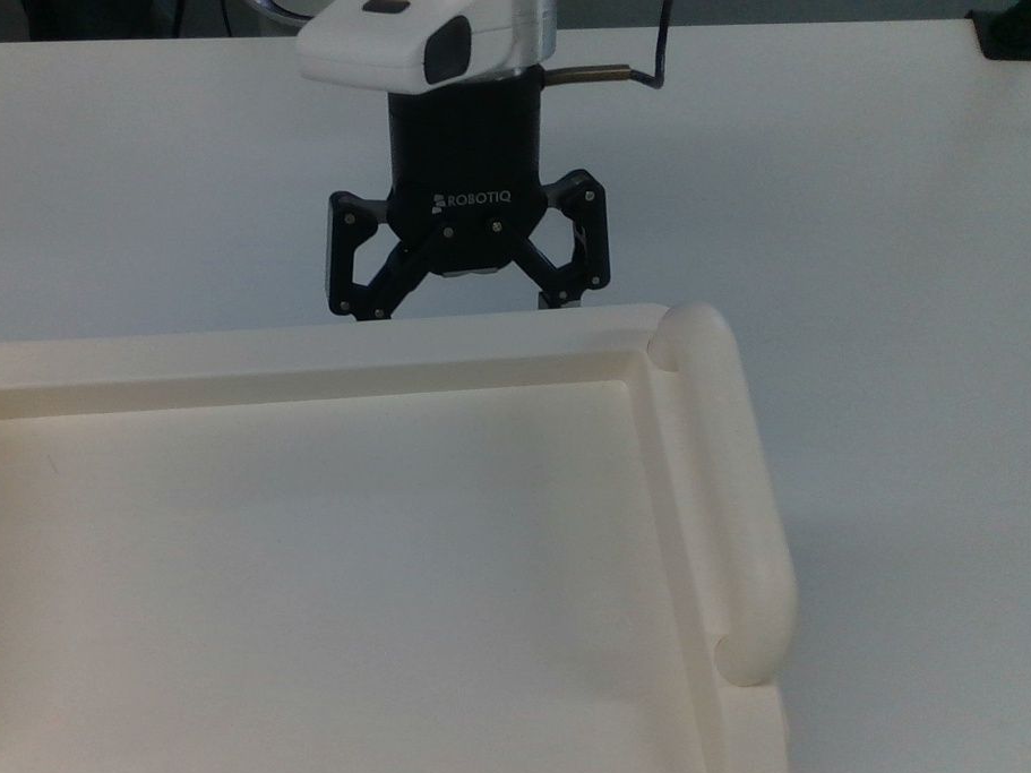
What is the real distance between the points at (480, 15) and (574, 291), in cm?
17.0
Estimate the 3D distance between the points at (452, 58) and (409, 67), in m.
0.027
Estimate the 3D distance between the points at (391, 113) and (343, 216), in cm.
5.5
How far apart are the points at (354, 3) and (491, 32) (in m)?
0.060
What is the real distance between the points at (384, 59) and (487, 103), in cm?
7.0
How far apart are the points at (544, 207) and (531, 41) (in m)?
0.092
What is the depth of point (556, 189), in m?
0.519
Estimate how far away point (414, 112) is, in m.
0.470
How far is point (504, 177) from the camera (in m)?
0.480
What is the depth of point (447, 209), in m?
0.509
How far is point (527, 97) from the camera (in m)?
0.471
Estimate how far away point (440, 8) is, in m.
0.410
